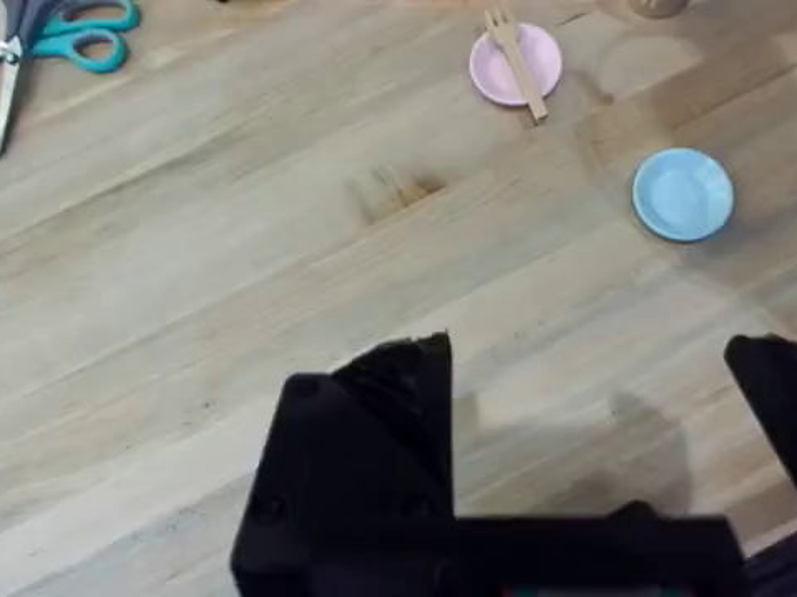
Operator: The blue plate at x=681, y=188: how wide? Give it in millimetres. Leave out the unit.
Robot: 79
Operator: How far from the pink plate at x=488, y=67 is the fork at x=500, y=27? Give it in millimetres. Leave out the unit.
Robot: 37
